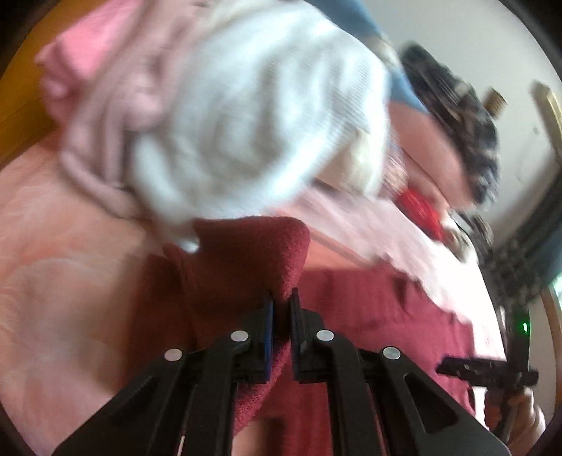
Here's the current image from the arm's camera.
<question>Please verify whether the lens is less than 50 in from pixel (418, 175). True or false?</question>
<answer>True</answer>
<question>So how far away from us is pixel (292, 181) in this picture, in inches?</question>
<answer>Approximately 8.5 in</answer>
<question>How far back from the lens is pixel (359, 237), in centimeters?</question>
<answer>Approximately 38.0 cm</answer>
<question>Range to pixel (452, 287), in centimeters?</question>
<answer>Approximately 44.1 cm</answer>
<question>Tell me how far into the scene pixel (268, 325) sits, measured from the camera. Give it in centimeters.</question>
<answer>Approximately 8.3 cm</answer>
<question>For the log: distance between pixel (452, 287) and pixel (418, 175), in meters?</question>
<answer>Approximately 0.407 m</answer>
